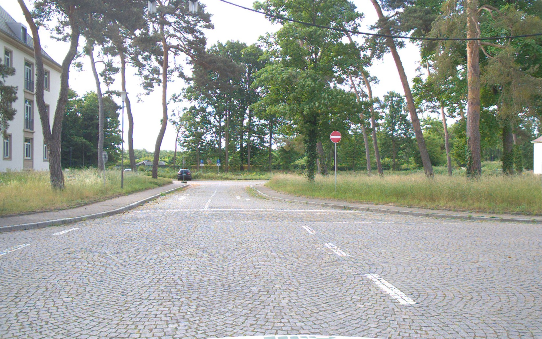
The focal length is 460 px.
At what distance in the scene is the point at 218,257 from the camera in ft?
25.2

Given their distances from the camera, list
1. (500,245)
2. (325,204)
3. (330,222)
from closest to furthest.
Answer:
(500,245)
(330,222)
(325,204)

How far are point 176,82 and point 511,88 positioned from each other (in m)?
31.6

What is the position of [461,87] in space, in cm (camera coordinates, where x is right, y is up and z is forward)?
(1046, 422, 2561)

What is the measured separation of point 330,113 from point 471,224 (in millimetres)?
15468

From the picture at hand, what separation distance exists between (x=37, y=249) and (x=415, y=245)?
7.33m

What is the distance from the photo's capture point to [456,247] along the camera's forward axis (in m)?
9.19

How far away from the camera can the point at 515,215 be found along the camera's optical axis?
1598 centimetres

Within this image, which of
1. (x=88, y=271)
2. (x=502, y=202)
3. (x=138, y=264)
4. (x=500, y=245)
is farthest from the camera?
(x=502, y=202)

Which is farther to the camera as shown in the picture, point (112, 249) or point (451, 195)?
point (451, 195)

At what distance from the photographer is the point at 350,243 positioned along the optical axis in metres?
9.52

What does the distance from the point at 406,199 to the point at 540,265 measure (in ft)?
39.4

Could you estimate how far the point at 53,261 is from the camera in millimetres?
7549

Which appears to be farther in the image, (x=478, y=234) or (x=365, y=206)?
(x=365, y=206)

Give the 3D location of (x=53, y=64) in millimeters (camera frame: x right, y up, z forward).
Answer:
(-23392, 10287, 48087)

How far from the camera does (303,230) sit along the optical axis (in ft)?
37.5

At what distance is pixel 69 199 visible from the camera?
17963mm

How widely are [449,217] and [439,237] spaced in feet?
19.5

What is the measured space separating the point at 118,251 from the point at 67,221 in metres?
6.33

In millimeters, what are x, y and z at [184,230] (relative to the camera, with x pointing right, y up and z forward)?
(-2194, -1482, 11040)

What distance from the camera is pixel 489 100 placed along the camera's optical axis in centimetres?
2976

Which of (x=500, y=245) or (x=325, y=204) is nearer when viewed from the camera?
(x=500, y=245)

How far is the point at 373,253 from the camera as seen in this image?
826 centimetres
